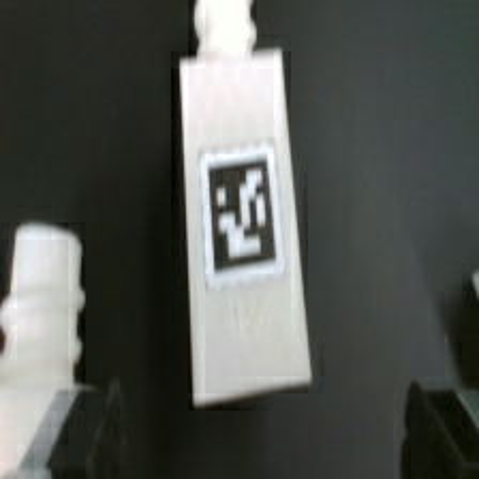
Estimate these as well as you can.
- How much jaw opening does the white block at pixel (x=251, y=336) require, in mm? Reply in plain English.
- The white block at pixel (x=251, y=336) has a width of 35 millimetres.
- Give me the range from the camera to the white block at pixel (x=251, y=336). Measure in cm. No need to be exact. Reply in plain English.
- The camera is separated from the white block at pixel (x=251, y=336) by 10 centimetres.
